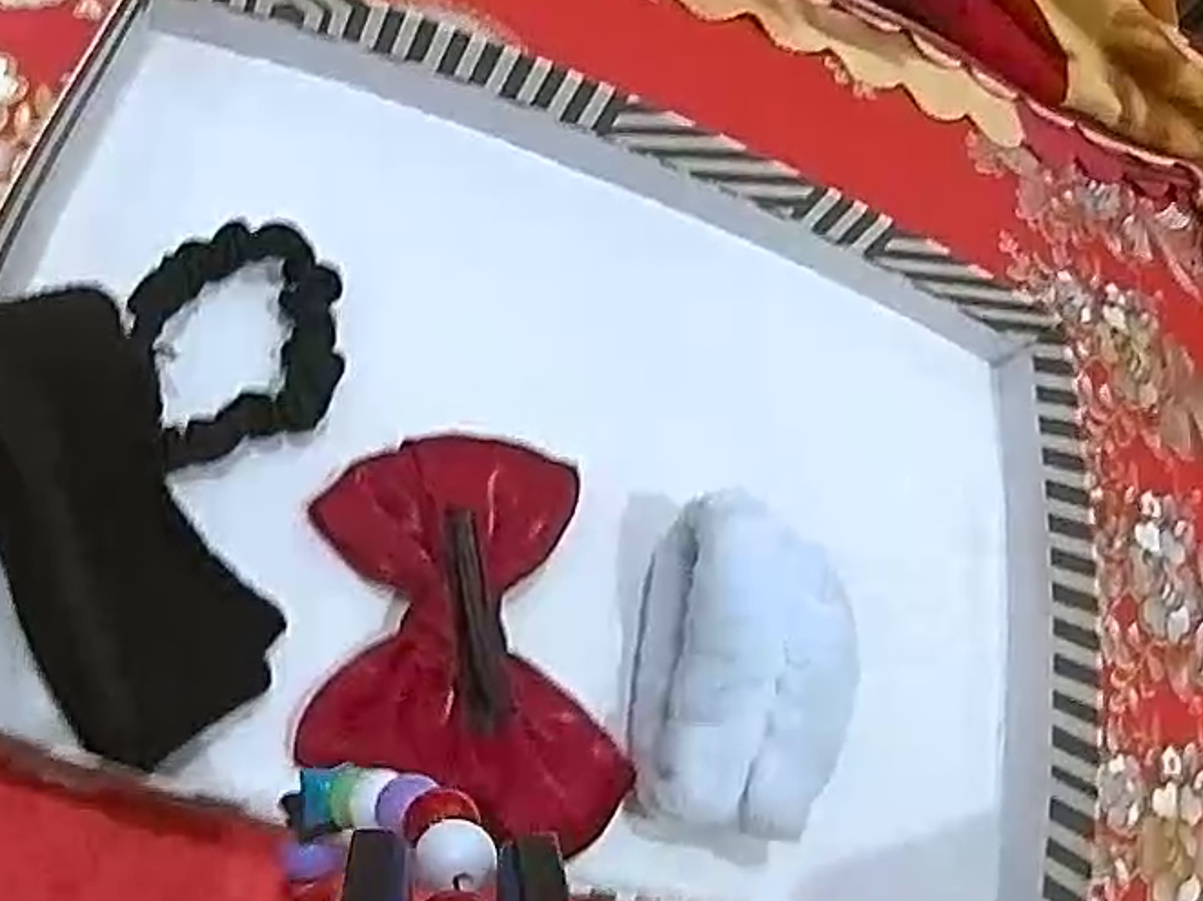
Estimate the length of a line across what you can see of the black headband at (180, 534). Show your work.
Actual span ≈ 9.9 cm
Opposite edges: (110, 293), (233, 714)
Span in the image = sqrt((233 - 110)^2 + (714 - 293)^2) = 439 px
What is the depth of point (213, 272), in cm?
28.3
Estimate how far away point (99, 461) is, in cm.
22.5
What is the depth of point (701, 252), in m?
0.346
